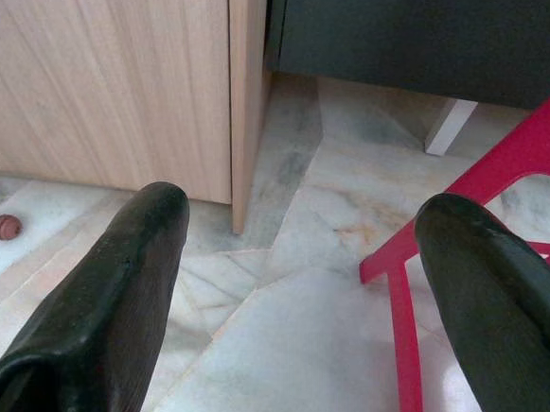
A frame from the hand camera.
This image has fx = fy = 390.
**Question:** Does the marble floor at (283,351) lie beyond 91 cm of the camera?
**Answer:** Nope

**Question:** I'd like the distance from the camera to the spot at (259,197). [centimetres] Answer in a sentence.
**Answer:** The depth of the spot at (259,197) is 71.8 cm.

**Question:** farther from camera: the spot at (90,67) or the spot at (113,288)? Answer in a sentence.
**Answer:** Depth comparison of the spot at (90,67) and the spot at (113,288): the farther is the spot at (90,67).

**Question:** What depth does the camera see the spot at (399,349) at? [centimetres] Answer in a sentence.
**Answer:** Seen from the camera, the spot at (399,349) lies at a depth of 48.1 cm.

**Question:** I need to know: is the spot at (48,28) over 80 cm from the camera?
**Answer:** Nope

**Question:** What's the straight distance from the spot at (103,0) over to the spot at (4,111)? [centimetres] Reply in plain English.
**Answer:** Straight-line distance, the spot at (103,0) to the spot at (4,111): 24.2 cm.

